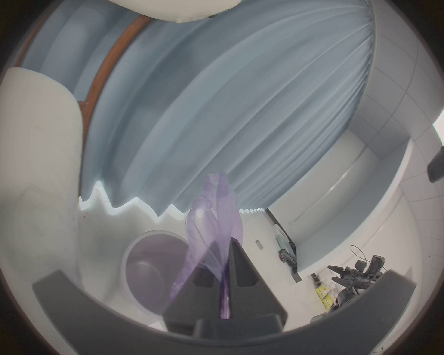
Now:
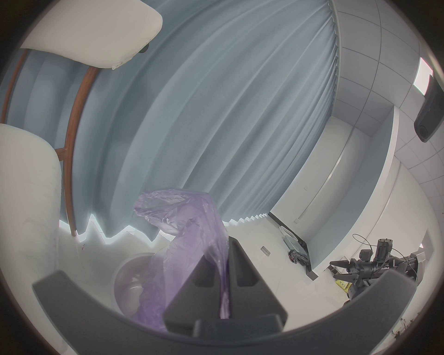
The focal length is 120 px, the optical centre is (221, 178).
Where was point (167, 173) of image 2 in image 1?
[191, 150]
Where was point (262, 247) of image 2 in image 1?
[257, 241]
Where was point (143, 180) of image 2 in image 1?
[162, 154]
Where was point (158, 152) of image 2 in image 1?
[185, 127]
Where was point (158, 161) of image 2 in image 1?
[183, 136]
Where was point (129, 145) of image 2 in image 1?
[162, 113]
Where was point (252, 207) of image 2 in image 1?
[255, 200]
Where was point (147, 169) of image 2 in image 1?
[170, 142]
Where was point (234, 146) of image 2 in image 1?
[259, 137]
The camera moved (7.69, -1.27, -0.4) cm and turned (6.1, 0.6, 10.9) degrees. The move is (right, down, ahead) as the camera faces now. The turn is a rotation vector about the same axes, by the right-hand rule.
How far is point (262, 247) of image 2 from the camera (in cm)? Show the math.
In image 1: (257, 241)
Lens distortion: too large to triangulate
Estimated depth ~ 112.1 cm
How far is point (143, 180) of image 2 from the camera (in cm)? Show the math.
In image 1: (162, 154)
Lens distortion: too large to triangulate
Estimated depth ~ 41.9 cm
